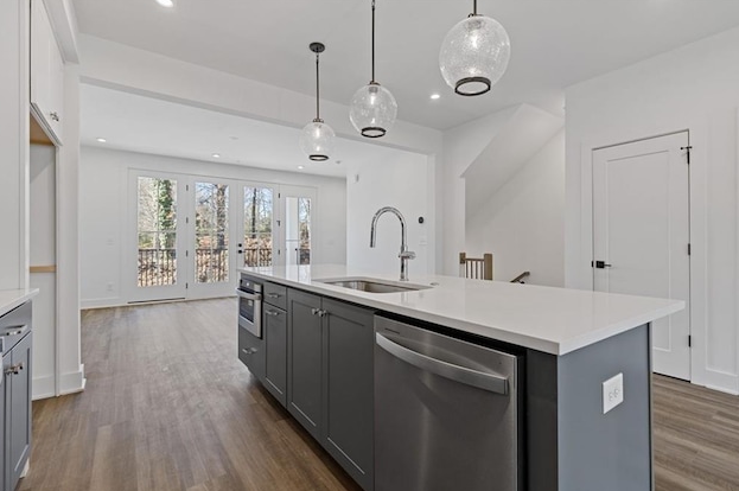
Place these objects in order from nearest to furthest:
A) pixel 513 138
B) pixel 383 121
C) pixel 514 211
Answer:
pixel 383 121, pixel 513 138, pixel 514 211

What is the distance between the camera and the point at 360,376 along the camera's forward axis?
1548mm

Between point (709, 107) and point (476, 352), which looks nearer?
point (476, 352)

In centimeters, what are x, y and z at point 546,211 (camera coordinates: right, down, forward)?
(265, -51, 556)

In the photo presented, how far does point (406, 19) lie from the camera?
2.68m

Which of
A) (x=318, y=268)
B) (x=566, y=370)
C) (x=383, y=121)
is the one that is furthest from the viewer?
(x=318, y=268)

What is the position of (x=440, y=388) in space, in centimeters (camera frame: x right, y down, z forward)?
(22, 44, 115)

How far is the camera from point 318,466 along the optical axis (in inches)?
71.2

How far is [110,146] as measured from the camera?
5995mm

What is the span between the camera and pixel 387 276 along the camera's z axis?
7.93ft

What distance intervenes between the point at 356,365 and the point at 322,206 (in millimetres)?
7175

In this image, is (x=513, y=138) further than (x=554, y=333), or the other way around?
(x=513, y=138)

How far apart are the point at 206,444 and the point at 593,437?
189 cm

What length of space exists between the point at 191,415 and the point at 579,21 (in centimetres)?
379

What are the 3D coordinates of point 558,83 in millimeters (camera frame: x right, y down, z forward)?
(1865, -1600, 3673)

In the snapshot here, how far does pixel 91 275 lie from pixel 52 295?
406cm

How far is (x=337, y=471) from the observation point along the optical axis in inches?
69.8

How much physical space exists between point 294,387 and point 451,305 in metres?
1.23

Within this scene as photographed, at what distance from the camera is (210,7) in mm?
2524

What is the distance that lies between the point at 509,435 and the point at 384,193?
18.7 feet

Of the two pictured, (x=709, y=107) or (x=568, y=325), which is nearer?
(x=568, y=325)

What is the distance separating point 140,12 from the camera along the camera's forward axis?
258cm

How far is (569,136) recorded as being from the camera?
12.2ft
